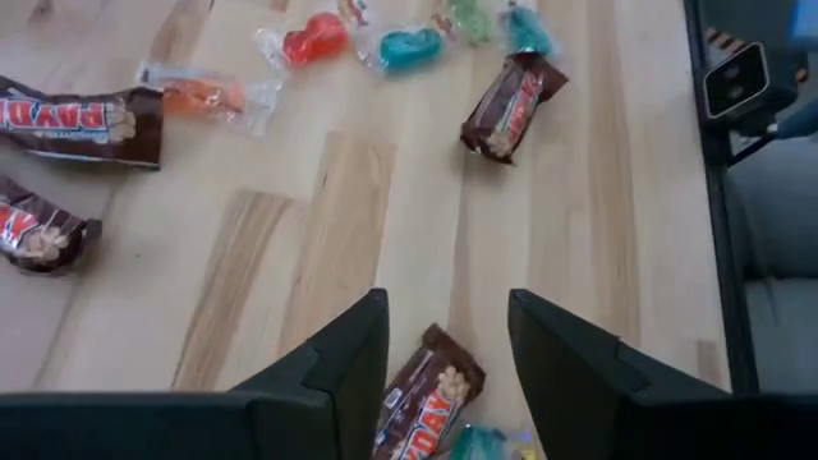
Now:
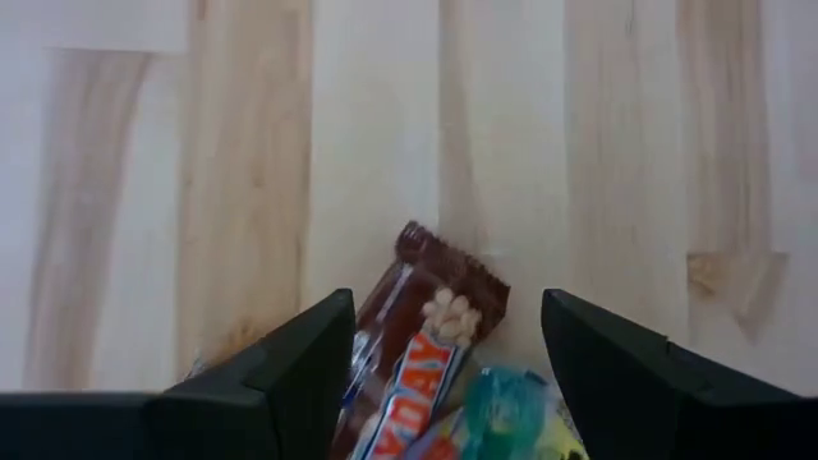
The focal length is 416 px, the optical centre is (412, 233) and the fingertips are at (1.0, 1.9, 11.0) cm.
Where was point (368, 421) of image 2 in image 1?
[399, 443]
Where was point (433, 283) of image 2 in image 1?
[445, 362]
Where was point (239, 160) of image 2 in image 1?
[333, 271]
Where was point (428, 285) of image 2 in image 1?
[442, 363]
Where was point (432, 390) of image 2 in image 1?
[439, 429]
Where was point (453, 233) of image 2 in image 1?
[456, 334]
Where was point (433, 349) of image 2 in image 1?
[442, 402]
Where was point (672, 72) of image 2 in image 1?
[587, 259]
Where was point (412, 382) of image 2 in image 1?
[427, 422]
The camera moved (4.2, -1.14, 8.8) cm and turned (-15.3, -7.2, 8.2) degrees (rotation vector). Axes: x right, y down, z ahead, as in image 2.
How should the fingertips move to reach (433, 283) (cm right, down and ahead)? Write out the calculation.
Same point in image 1: (445, 362)
Lens distortion: small
Corrected for the turn = (445, 362) rotated by (15.3, 7.2, -8.2) degrees = (506, 239)
Parallax in x = 506 − 433 = 73 px
Pixels from centre = 506 − 412 = 94 px
Depth = (focal length × move right − pixels from centre × move ahead) ÷ parallax = (416 × 4.2 − 94 × 8.8) ÷ 73 = (1747.2 − 827.2) ÷ 73 = 920 ÷ 73 = 12.6 cm
Right of the camera = (x − centre x) × depth ÷ focal length = (433 − 412) × 12.6 ÷ 416 = 0.6 cm
Down from the camera = (y − centre y) × depth ÷ focal length = (283 − 233) × 12.6 ÷ 416 = 1.5 cm
Offset = (right, down, depth) − fingertips = (0.6, 1.5, 12.6) − (1.0, 1.9, 11.0) = (-0.4, -0.4, 1.6) cm
Between the fingers? no
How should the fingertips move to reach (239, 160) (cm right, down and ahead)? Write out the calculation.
Same point in image 1: (333, 271)
Lens distortion: small
Corrected for the turn = (333, 271) rotated by (15.3, 7.2, -8.2) degrees = (384, 167)
Parallax in x = 384 − 239 = 145 px
Pixels from centre = 384 − 412 = -28 px
Depth = (focal length × move right − pixels from centre × move ahead) ÷ parallax = (416 × 4.2 − (-28) × 8.8) ÷ 145 = (1747.2 − (-246.4)) ÷ 145 = 1993.6 ÷ 145 = 13.7 cm
Right of the camera = (x − centre x) × depth ÷ focal length = (239 − 412) × 13.7 ÷ 416 = -5.7 cm
Down from the camera = (y − centre y) × depth ÷ focal length = (160 − 233) × 13.7 ÷ 416 = -2.4 cm
Offset = (right, down, depth) − fingertips = (-5.7, -2.4, 13.7) − (1.0, 1.9, 11.0) = (-6.7, -4.3, 2.7) cm
Between the fingers? no
